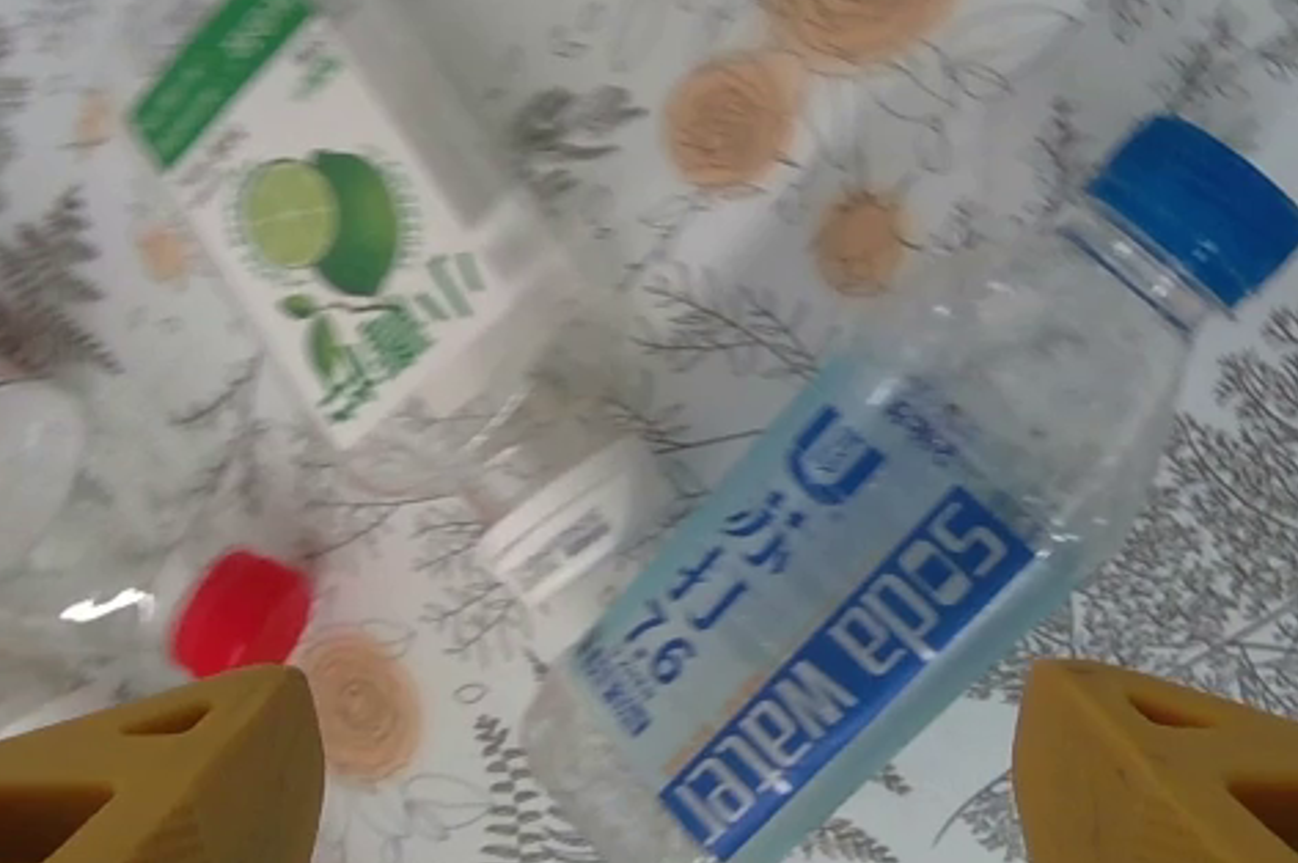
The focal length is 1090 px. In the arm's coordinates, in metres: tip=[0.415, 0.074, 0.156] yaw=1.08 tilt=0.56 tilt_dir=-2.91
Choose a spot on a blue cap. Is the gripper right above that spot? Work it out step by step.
Blue cap: pixel (1183, 191)
Where the gripper would land: (869, 517)
Gap right in the image ≈ 0.045 m
Gap up in the image ≈ 0.051 m
Image right, in the arm's axes = (cos(yaw), sin(yaw)) = (cos(1.08), sin(1.08)) = (0.471, 0.882)
Image up, in the arm's axes = (-sin(yaw), cos(yaw)) = (-0.882, 0.471)
Move = gap right × image right + gap up × image up = 0.045 × (0.471, 0.882) + 0.051 × (-0.882, 0.471) = (-0.024, 0.064) m
New position = tip + move = (0.415, 0.074) + (-0.024, 0.064) = (0.391, 0.138) m
Distance to move = √((-0.024)² + 0.064²) = 0.068 m
Lined up (within 0.02 m)? 0.068 ≥ 0.02, so no
